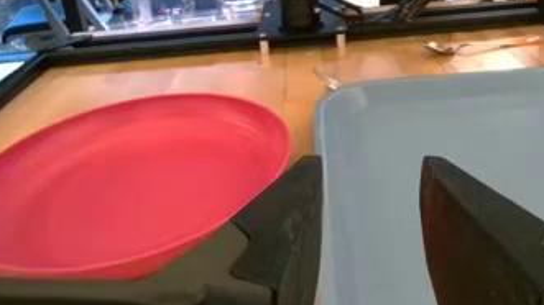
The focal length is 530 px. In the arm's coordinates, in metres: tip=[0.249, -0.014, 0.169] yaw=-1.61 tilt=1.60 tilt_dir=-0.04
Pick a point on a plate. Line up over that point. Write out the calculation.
Plate: pixel (120, 187)
Where the gripper would land: below the image
Offset right in the image ≈ -0.186 m
Offset up in the image ≈ 0.294 m
Image right, in the arm's axes = (cos(yaw), sin(yaw)) = (cos(-1.61), sin(-1.61)) = (-0.039, -0.999)
Image up, in the arm's axes = (-sin(yaw), cos(yaw)) = (0.999, -0.039)
Move = offset right * image right + offset up * image up = -0.186 * (-0.039, -0.999) + 0.294 * (0.999, -0.039) = (0.301, 0.174) m
Target = tip + move = (0.249, -0.014) + (0.301, 0.174) = (0.550, 0.160) m
Distance to move = sqrt(0.301^2 + 0.174^2) = 0.348 m
Lined up already (within 0.02 m)? 0.348 >= 0.02, so no
